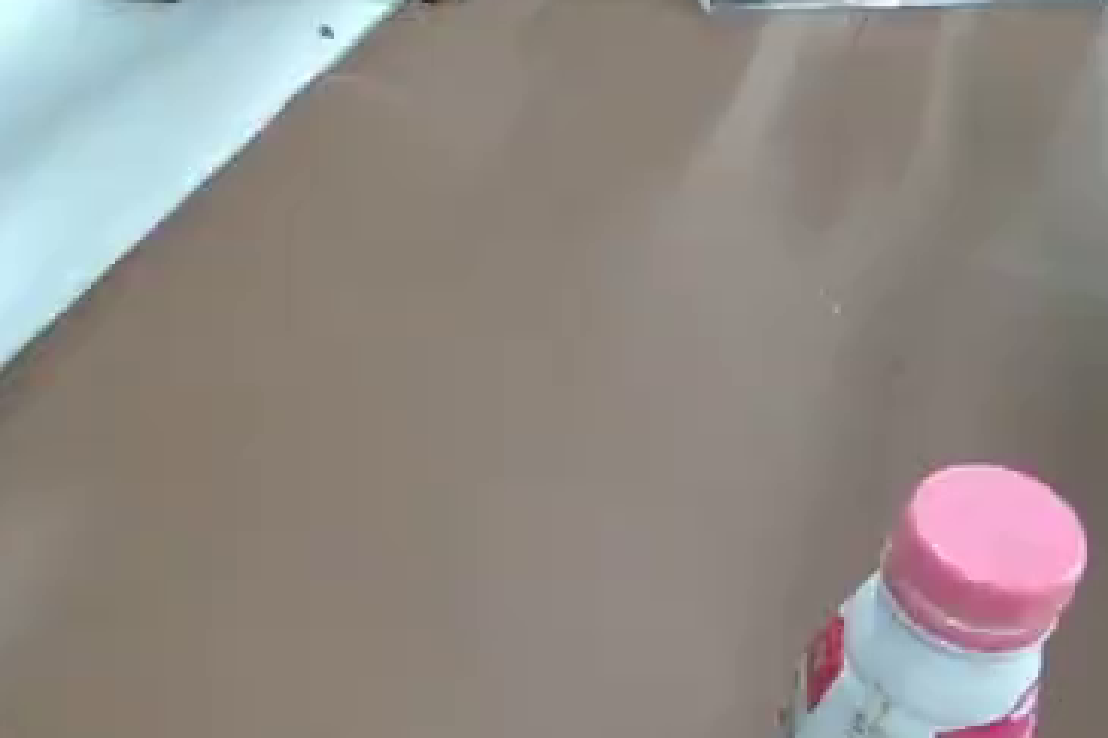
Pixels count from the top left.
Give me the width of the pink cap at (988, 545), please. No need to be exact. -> That'd be about 4 centimeters.
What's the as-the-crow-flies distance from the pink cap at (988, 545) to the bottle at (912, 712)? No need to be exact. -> 4 centimeters
